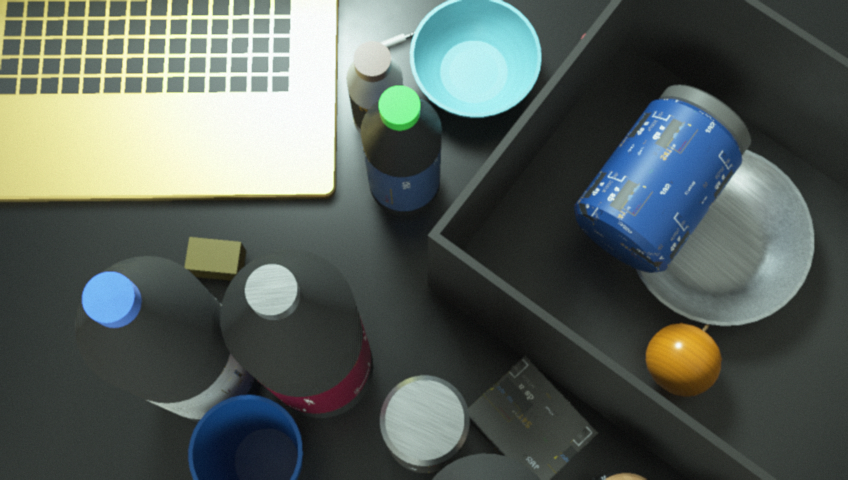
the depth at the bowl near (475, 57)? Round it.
0.99 metres

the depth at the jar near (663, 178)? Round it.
0.83 metres

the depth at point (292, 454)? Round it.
0.90 metres

